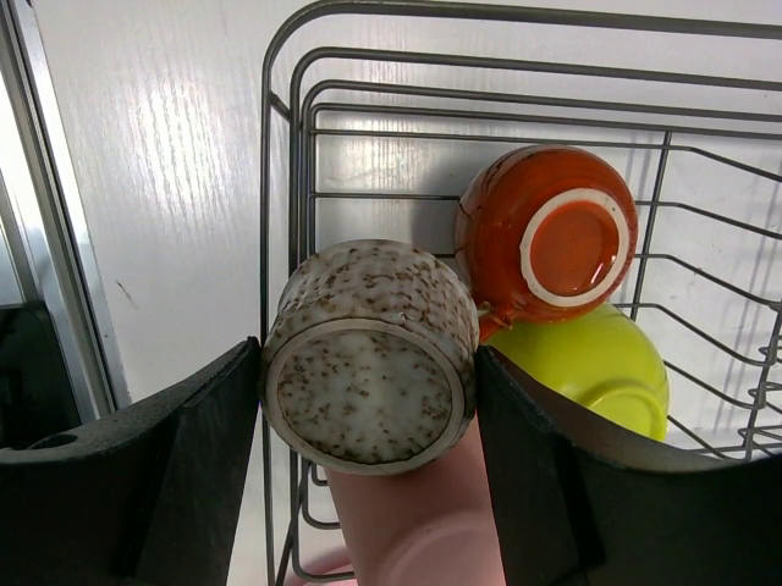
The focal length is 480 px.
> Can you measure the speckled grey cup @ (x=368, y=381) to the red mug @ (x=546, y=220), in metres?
They're about 0.111 metres apart.
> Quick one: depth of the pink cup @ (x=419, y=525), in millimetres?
Somewhere near 142 millimetres.
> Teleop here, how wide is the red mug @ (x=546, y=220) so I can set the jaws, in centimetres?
Around 8.2 centimetres across.
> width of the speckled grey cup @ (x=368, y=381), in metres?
Looks like 0.057 metres.
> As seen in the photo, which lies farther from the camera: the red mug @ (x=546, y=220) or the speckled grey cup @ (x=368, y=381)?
The red mug is more distant.
